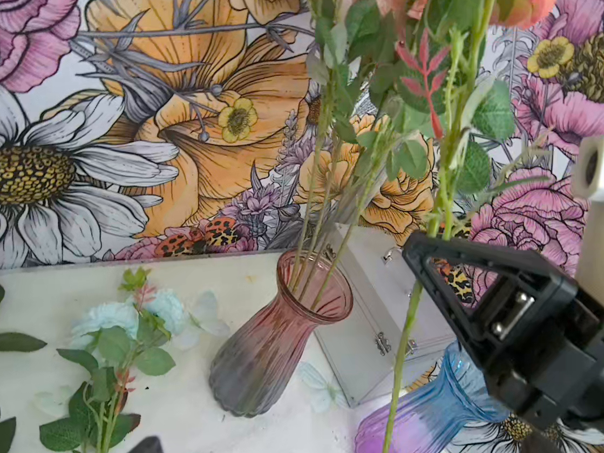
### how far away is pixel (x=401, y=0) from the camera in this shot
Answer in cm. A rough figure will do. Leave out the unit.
40

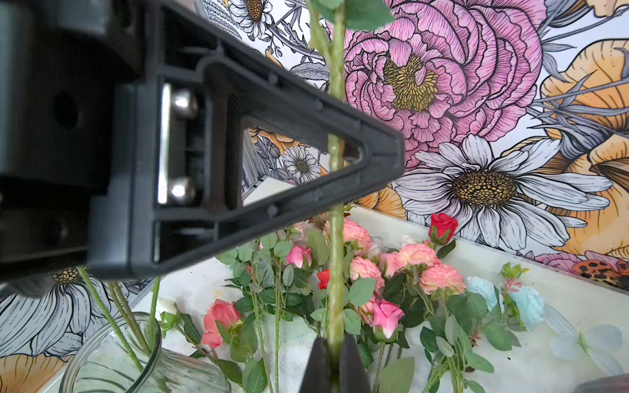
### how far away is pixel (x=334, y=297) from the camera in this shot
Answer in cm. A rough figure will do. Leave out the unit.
9

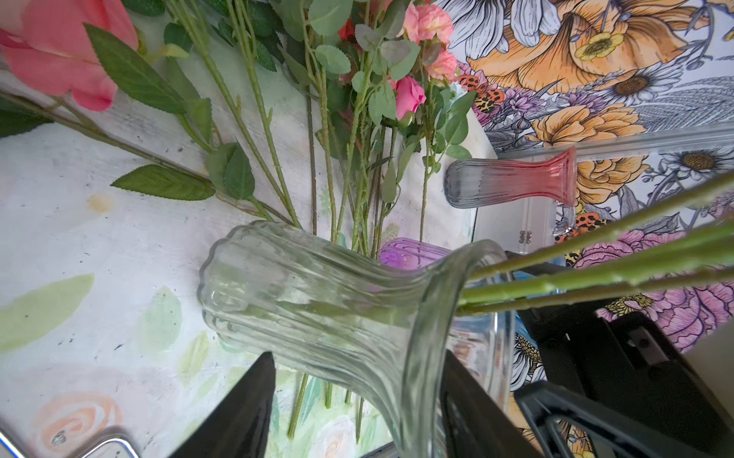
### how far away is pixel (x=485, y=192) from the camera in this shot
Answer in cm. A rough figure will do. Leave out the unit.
52

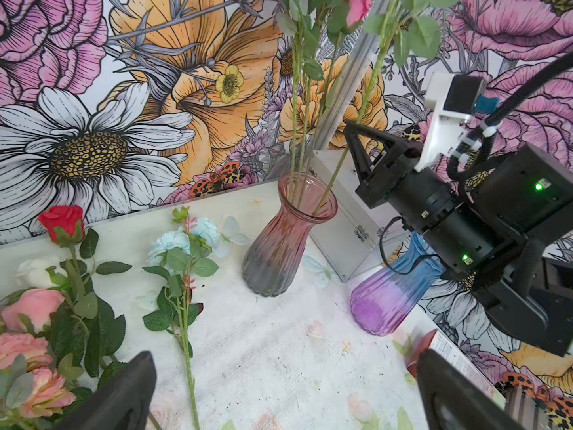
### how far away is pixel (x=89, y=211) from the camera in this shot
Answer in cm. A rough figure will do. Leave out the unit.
49

